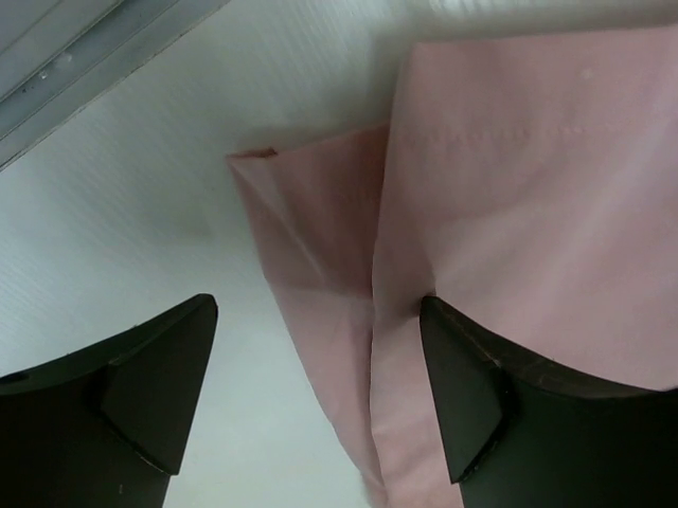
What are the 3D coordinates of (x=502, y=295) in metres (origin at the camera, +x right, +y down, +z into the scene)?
(0.067, 0.015, 0.163)

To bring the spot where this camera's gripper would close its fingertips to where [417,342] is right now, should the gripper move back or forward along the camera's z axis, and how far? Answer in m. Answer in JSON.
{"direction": "forward", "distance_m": 0.028}

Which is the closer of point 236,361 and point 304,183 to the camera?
point 304,183

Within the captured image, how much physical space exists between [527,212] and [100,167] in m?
0.152

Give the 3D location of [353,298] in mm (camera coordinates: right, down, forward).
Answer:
(9, 17, 176)

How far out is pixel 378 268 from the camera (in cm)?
15.7

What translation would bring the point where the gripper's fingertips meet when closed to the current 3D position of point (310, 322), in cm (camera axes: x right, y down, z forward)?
(-0.4, 1.3, 4.4)

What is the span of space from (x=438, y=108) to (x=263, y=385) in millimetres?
169

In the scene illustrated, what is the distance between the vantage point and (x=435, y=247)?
5.87 inches

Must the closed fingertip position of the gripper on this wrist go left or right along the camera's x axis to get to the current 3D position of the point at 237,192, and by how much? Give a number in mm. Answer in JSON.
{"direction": "left", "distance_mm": 29}

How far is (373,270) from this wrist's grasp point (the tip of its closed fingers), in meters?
0.026

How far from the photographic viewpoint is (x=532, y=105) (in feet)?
0.409

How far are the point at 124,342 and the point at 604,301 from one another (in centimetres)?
17.6

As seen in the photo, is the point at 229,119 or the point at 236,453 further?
the point at 236,453

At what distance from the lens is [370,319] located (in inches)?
7.14

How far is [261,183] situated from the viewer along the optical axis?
14.9cm

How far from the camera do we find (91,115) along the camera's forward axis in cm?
13.8

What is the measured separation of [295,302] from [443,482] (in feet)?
0.519

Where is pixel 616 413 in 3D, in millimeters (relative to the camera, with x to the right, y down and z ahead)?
(33, 18, 47)

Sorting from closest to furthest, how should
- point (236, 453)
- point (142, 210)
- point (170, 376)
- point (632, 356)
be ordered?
point (170, 376) → point (142, 210) → point (632, 356) → point (236, 453)

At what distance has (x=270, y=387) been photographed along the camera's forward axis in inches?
9.02

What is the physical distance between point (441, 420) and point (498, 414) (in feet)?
0.153

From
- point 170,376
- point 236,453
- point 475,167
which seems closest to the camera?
point 170,376

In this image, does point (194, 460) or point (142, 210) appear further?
point (194, 460)

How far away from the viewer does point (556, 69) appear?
12.0 cm

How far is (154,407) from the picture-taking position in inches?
3.99

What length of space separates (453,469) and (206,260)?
0.121 m
